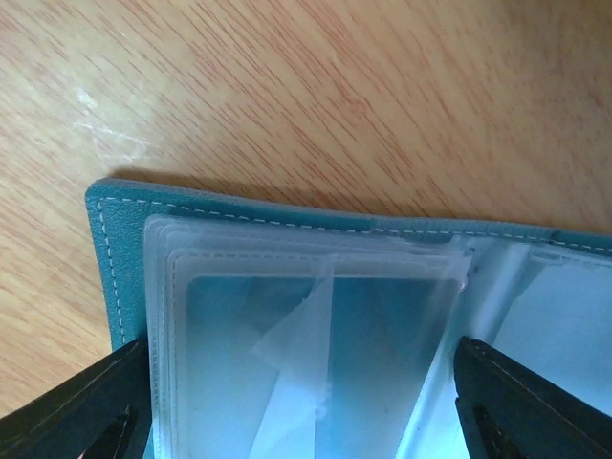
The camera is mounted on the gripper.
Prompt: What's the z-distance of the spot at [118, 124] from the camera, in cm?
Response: 7.4

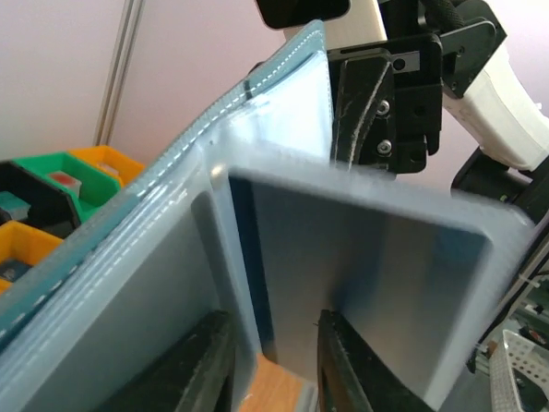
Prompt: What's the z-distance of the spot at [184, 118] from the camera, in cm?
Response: 85.7

